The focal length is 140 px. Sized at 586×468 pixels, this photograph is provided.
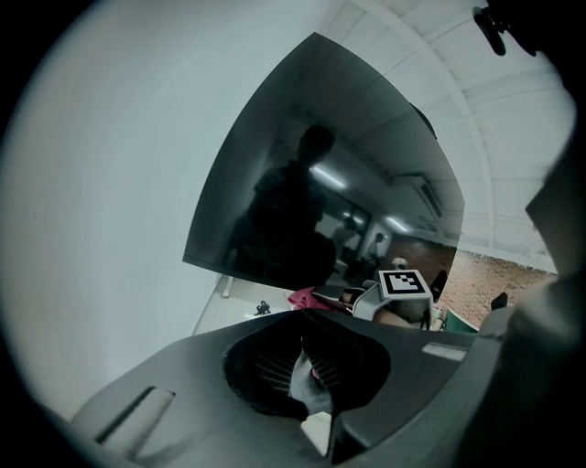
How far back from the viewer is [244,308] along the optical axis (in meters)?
1.508

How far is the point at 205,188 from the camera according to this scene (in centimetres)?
19.4

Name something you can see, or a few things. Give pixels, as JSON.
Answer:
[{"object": "screen", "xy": [320, 192]}]

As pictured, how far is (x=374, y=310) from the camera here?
13.4 cm
